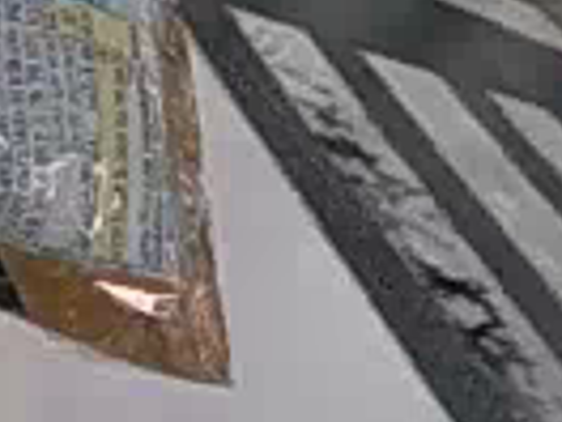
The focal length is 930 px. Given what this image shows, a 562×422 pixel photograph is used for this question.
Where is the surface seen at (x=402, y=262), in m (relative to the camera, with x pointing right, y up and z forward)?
(0.292, -0.125, 2.547)

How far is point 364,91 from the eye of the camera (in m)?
3.297

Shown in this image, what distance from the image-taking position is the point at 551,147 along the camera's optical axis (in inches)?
171.06

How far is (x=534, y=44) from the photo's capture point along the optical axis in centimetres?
574.7

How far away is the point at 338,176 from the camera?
104.52 inches

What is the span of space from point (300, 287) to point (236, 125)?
0.140m

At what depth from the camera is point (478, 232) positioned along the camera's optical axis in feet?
9.990

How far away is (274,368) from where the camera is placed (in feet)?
1.519

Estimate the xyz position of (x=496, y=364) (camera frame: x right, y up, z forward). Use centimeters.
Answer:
(50.0, -36.7, 249.7)

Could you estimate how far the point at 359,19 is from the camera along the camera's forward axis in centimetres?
390.5

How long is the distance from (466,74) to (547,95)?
87.4 cm

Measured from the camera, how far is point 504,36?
5.441 meters

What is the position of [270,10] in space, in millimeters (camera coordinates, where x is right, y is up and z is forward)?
(-44, 703, 3277)

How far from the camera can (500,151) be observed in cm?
382.0
